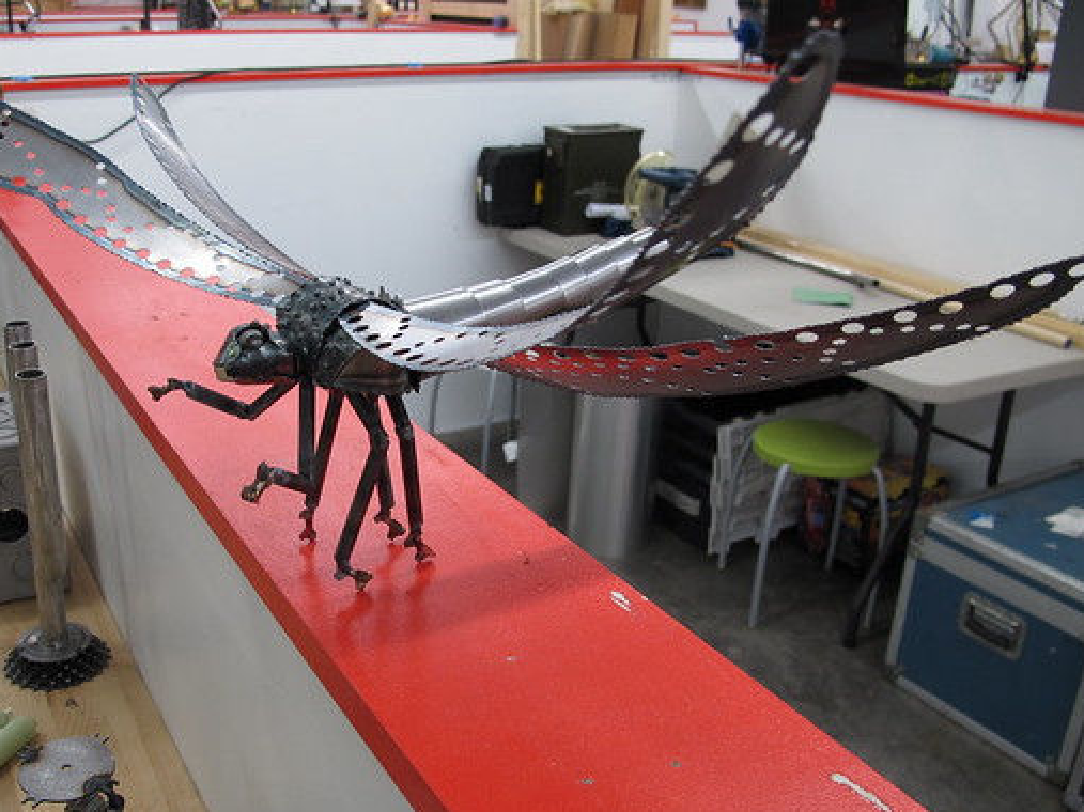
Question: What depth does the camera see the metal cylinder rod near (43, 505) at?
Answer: Approximately 1021 mm

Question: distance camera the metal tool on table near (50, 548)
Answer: Approximately 1029 mm

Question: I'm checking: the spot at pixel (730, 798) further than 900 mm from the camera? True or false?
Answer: False

